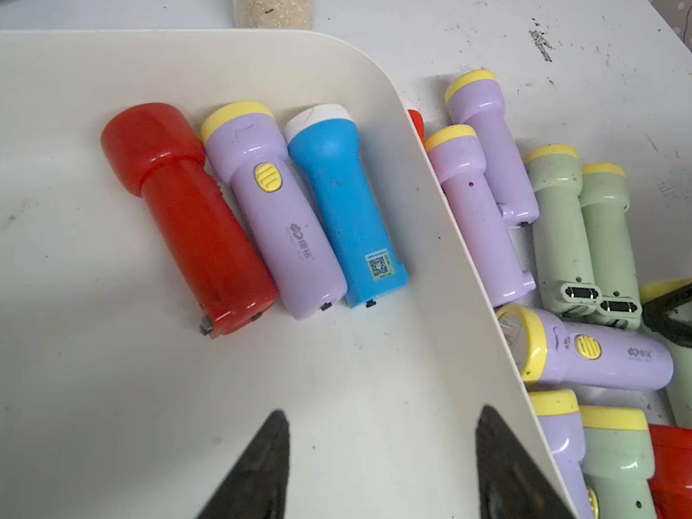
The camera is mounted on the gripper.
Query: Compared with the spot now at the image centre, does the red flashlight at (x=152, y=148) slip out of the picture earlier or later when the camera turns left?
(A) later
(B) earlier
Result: (A)
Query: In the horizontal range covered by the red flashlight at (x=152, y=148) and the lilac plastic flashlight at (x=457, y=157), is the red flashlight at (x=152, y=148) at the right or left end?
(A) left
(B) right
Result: (A)
